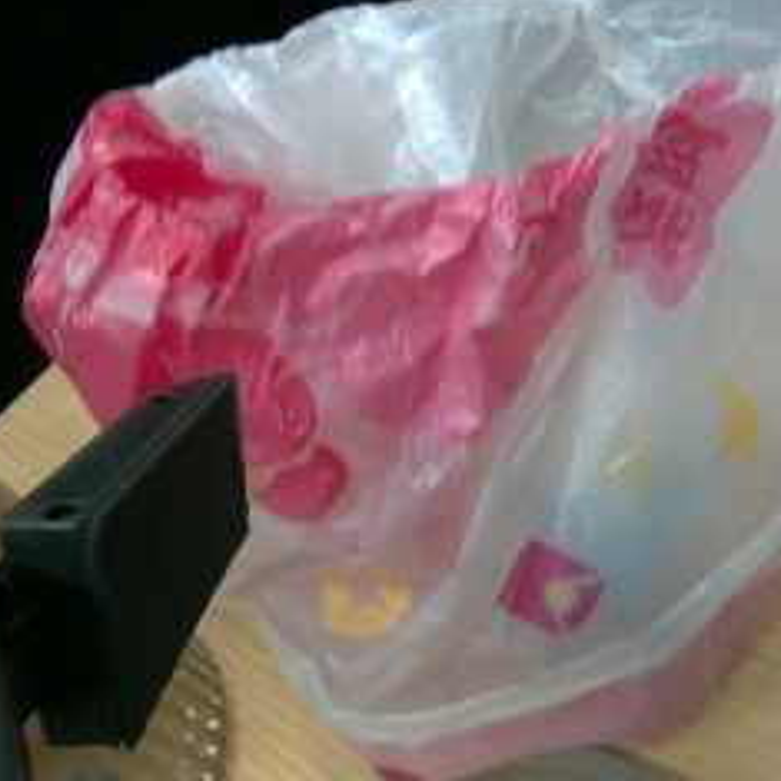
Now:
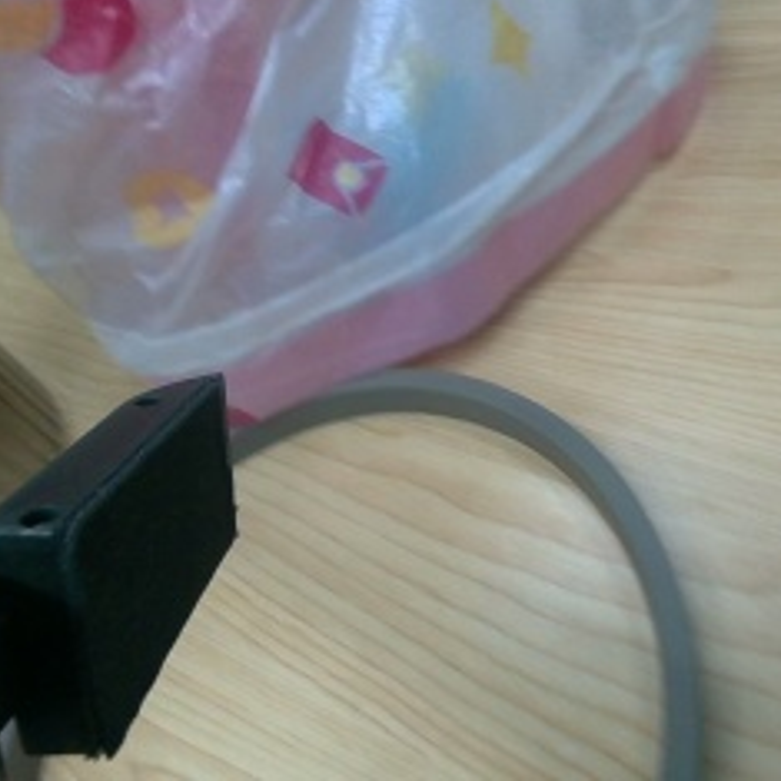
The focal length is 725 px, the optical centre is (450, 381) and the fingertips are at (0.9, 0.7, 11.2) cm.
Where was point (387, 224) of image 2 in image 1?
[598, 633]
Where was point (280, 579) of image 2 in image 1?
out of view
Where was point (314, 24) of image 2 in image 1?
[530, 450]
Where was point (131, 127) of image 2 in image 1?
[333, 562]
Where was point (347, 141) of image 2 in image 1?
[560, 555]
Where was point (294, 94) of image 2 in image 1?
[507, 523]
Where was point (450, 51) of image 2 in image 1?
[675, 448]
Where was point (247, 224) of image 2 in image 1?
[447, 644]
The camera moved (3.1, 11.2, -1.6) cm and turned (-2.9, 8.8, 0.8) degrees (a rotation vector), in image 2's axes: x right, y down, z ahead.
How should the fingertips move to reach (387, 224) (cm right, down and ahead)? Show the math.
Same point in image 1: (598, 633)
Lens distortion: small
With the camera's turn undone = (598, 633) rotated by (2.9, -8.8, -0.8) degrees = (486, 587)
Shift in y = 587 − 224 = 363 px
Pixels from centre = 587 − 381 = 206 px
Depth = (focal length × move down − pixels from centre × move ahead) ÷ shift = (725 × 11.2 − 206 × (-1.6)) ÷ 363 = (8120 − (-329.6)) ÷ 363 = 8449.6 ÷ 363 = 23.3 cm
Right of the camera = (x − centre x) × depth ÷ focal length = (387 − 450) × 23.3 ÷ 725 = -2.0 cm
Down from the camera = (y − centre y) × depth ÷ focal length = (224 − 381) × 23.3 ÷ 725 = -5.0 cm
From the fingertips = (right, down, depth) − fingertips = (-2.0, -5.0, 23.3) − (0.9, 0.7, 11.2) = (-2.9, -5.7, 12.1) cm
Between the fingers? no
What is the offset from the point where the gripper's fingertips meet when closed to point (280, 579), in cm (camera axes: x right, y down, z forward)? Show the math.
Same point in image 1: out of view, so can't triangulate
Estimated depth ≈ 24.1 cm
Right of the camera = (x − centre x) × depth ÷ focal length = (280 − 450) × 24.1 ÷ 725 = -5.7 cm
Down from the camera = (y − centre y) × depth ÷ focal length = (579 − 381) × 24.1 ÷ 725 = 6.6 cm
From the fingertips = (right, down, depth) − fingertips = (-5.7, 6.6, 24.1) − (0.9, 0.7, 11.2) = (-6.6, 5.9, 12.9) cm
Between the fingers? no
